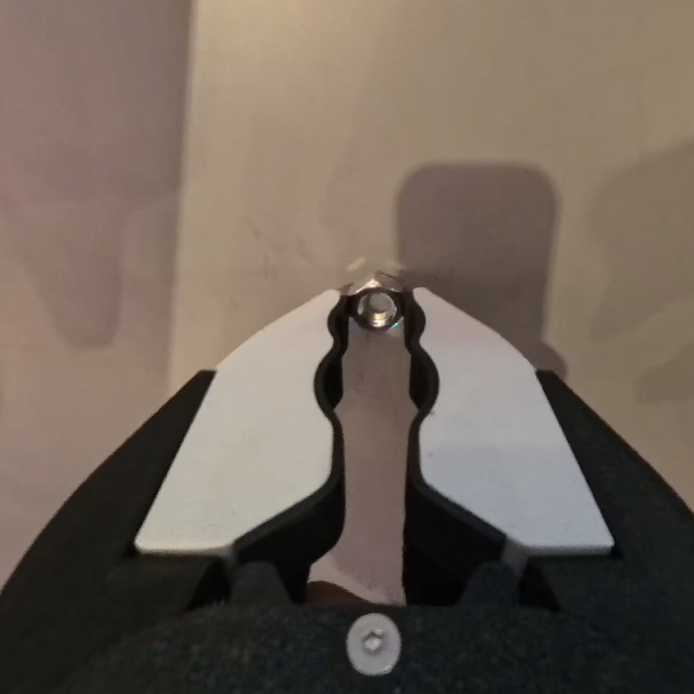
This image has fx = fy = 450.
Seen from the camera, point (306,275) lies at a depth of 5.8 in.
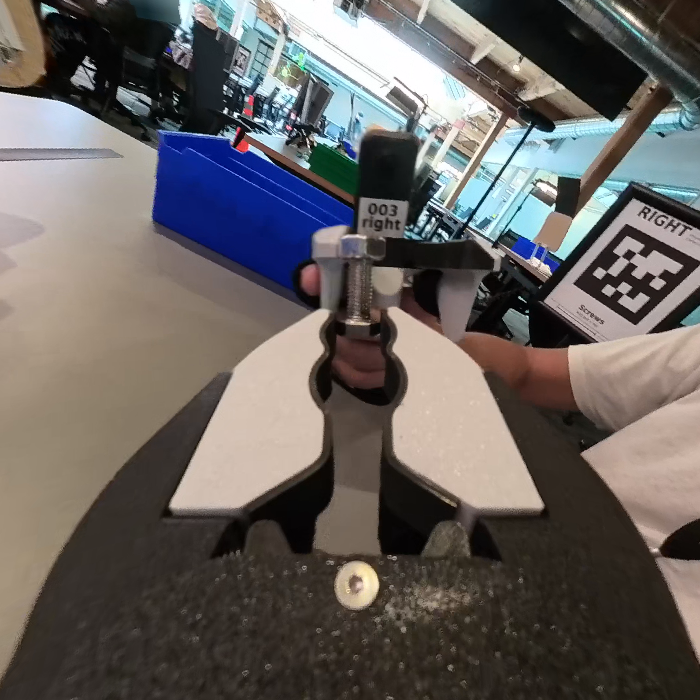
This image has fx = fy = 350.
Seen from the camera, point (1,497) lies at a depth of 6.5 in.
